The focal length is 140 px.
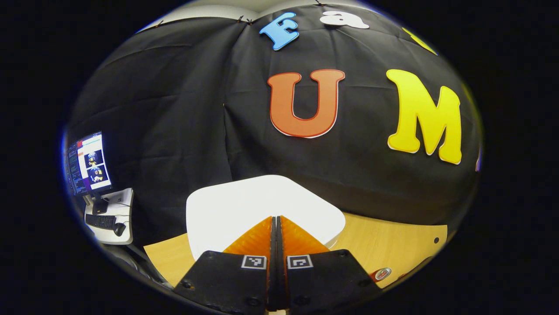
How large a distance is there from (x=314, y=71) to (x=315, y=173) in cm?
43.1

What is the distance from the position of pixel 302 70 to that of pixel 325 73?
9.7 centimetres

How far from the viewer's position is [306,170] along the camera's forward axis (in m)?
0.51

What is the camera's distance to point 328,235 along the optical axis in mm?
137

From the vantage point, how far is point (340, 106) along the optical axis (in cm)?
37.8

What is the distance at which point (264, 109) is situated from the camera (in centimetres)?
54.8

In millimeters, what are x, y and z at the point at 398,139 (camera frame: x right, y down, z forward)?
(340, -68, 287)

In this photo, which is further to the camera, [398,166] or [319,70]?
[319,70]

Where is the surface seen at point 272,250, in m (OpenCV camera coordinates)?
(-0.005, 0.072, 0.081)

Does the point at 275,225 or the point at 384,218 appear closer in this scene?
the point at 275,225

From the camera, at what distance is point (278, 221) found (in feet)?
0.44

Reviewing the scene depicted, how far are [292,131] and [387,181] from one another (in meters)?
0.39

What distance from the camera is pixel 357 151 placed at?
380mm

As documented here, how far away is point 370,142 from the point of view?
349 mm

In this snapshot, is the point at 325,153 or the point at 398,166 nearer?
the point at 398,166

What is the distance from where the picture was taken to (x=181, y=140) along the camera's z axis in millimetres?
581

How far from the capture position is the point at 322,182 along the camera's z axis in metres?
0.48

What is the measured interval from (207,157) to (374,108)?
0.78 m

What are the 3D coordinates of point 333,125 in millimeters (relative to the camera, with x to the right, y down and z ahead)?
(175, -128, 408)

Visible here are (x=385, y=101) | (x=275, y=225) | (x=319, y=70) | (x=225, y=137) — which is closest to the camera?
(x=275, y=225)

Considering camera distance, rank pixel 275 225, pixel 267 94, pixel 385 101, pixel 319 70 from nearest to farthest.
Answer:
pixel 275 225
pixel 385 101
pixel 319 70
pixel 267 94

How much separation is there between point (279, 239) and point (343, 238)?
41.7 cm

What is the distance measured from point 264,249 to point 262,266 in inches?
1.07
